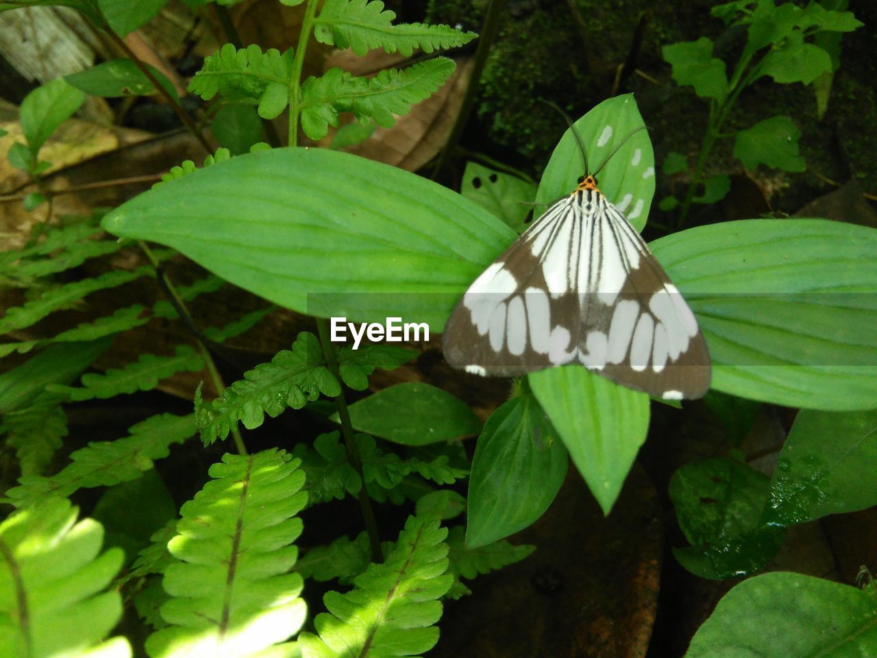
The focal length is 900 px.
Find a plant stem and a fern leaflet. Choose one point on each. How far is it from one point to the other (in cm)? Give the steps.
Plant stem: at (351, 442), depth ≈ 10.3 cm
Fern leaflet: at (109, 459), depth ≈ 10.5 cm
Offset across the image ≈ 2.8 cm
Depth offset = 10.5 - 10.3 = 0.2 cm
Straight-line distance = √(offset across the image² + depth offset²) = √(2.8² + 0.2²) = 2.8 cm
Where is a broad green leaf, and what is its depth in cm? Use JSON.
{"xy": [325, 232], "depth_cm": 8.5}
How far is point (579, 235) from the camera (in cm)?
8.9
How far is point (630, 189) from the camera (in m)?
0.10
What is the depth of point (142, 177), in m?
0.14
